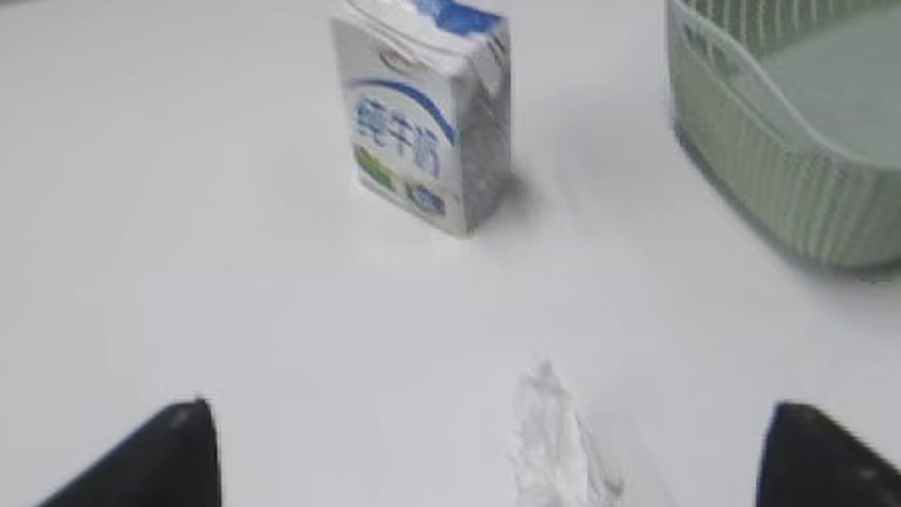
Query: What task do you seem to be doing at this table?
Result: Probably tidying up items on the table.
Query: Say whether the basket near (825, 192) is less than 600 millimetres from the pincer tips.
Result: yes
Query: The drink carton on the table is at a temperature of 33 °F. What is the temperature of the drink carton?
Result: The drink carton is at 33 °F.
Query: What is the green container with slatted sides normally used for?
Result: Holding or storing small items.
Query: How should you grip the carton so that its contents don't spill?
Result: Gently, without squeezing, and keep it upright.
